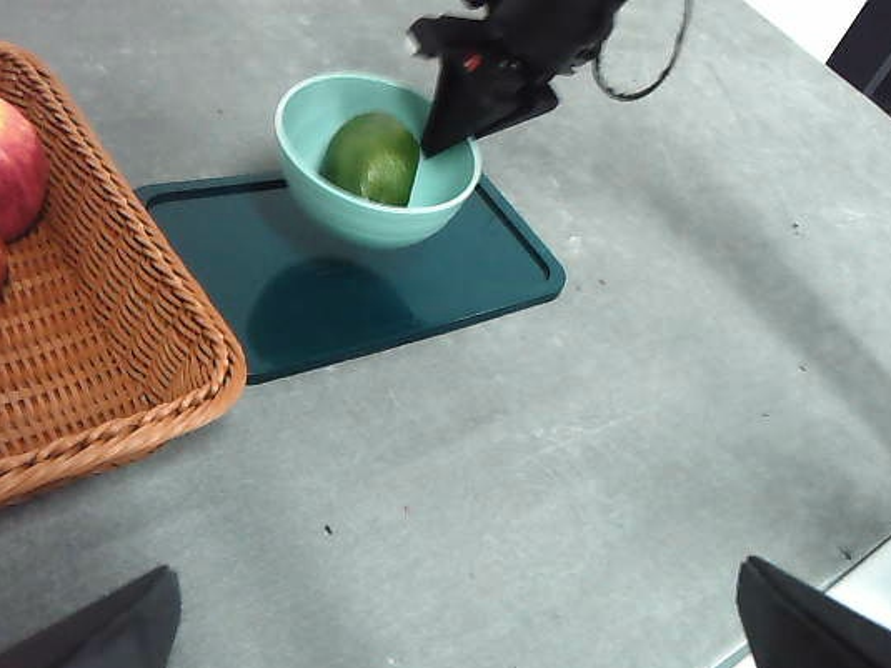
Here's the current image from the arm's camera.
Q: How far do the fingertips need to slide left or right to match up with the dark tray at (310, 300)?
A. left by 9.4 cm
B. right by 9.4 cm
A: A
Q: How far do the fingertips need to slide left or right to match up with the pale teal bowl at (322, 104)?
A. right by 8.7 cm
B. left by 8.7 cm
A: B
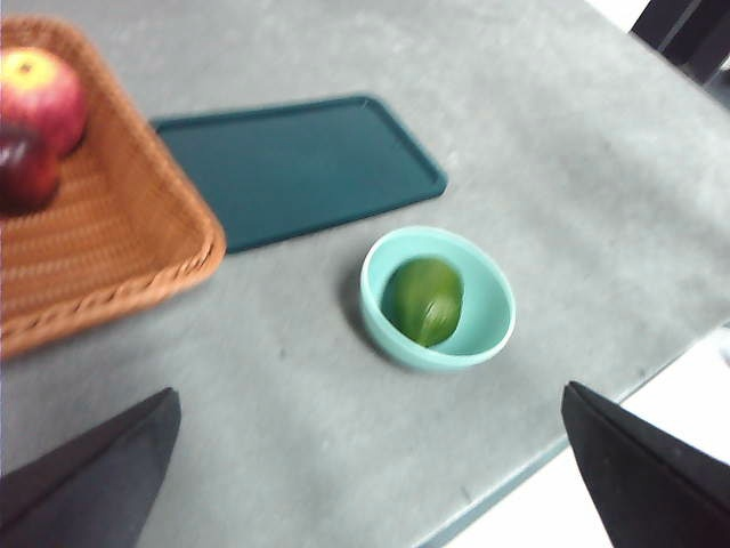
Q: How far do the fingertips need to slide left or right to match up with the pale teal bowl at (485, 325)?
A. right by 8.8 cm
B. left by 8.8 cm
A: A
